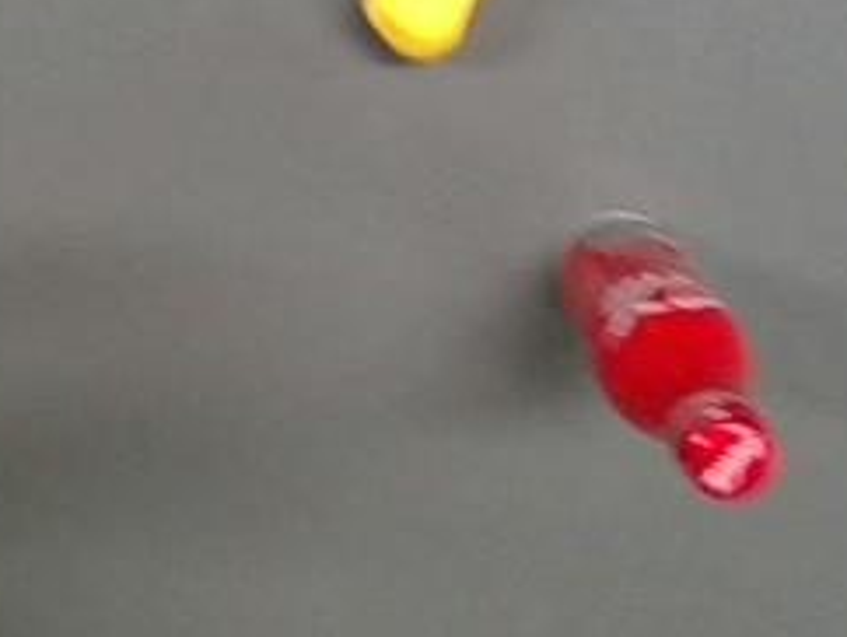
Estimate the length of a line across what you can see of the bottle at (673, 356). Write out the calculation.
Physical size: about 4.8 cm
Edge pixels: (607, 390), (736, 326)
Apparent size = sqrt((736 - 607)^2 + (390 - 326)^2) = 144 px
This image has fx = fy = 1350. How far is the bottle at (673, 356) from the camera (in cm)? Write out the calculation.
Distance from the camera = focal length * physical size / apparent size = 1350 * 4.8 / 144 = 45.0 cm
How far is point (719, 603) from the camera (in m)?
0.625
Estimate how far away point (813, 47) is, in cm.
54.0
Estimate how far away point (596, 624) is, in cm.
62.9
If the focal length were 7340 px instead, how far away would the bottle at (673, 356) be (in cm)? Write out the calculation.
Distance from the camera = focal length * physical size / apparent size = 7340 * 4.8 / 144 = 244.7 cm
